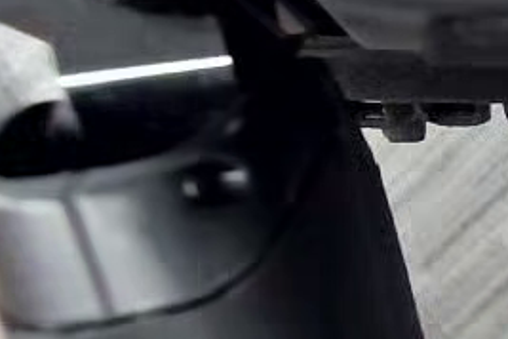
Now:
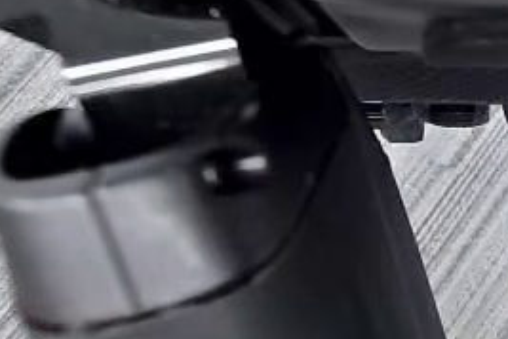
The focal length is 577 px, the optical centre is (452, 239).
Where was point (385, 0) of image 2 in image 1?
on the gripper
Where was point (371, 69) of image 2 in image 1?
on the gripper
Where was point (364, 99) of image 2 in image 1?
on the gripper
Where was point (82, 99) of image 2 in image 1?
on the gripper
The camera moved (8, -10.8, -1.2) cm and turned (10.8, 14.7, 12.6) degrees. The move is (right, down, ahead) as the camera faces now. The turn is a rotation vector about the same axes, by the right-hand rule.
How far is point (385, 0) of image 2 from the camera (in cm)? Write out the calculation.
In image 1: it moves with the camera, so can't triangulate
Depth by eye ≈ 5.3 cm
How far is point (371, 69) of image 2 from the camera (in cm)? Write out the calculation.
In image 1: it moves with the camera, so can't triangulate
Depth by eye ≈ 8.5 cm
